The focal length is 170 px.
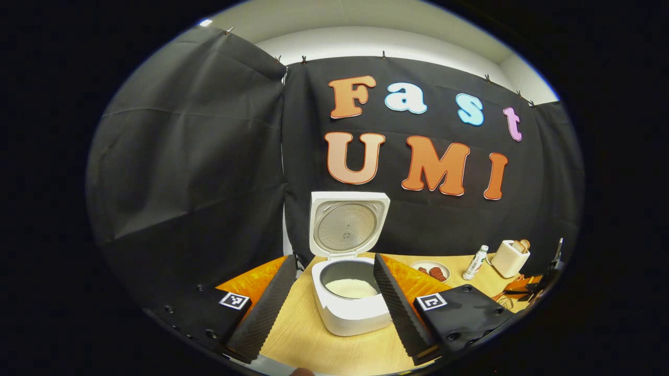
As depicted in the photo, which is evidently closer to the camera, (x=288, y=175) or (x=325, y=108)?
(x=325, y=108)

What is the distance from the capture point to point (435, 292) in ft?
0.233

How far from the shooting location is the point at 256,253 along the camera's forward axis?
0.781 meters

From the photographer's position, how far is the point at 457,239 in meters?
0.737

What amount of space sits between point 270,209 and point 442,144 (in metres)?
0.989

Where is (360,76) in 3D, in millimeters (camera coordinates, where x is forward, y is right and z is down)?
(696, 132, -692)

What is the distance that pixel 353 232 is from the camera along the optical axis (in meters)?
0.431

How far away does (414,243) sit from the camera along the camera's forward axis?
2.618 feet

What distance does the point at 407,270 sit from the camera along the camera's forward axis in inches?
4.17

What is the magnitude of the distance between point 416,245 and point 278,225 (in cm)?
83.6

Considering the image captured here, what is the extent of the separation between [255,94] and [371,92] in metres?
0.584

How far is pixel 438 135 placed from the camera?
0.674 meters

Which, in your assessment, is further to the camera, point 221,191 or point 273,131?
point 273,131

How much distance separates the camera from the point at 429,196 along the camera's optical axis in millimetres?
739

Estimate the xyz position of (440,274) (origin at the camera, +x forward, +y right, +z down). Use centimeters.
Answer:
(51.4, 44.3, 40.9)

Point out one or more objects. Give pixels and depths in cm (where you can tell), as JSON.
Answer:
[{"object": "worktop", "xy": [313, 340]}, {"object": "open rice cooker", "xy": [349, 292], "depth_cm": 45.9}]

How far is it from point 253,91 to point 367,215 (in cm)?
80.5

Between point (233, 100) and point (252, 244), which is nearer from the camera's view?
point (233, 100)
